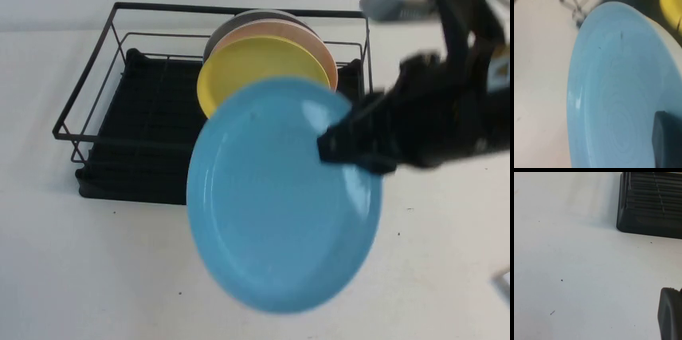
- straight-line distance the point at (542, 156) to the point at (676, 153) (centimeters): 41.7
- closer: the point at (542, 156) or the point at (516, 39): point at (542, 156)
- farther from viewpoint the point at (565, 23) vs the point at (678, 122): point at (565, 23)
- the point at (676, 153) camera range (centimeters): 7.3
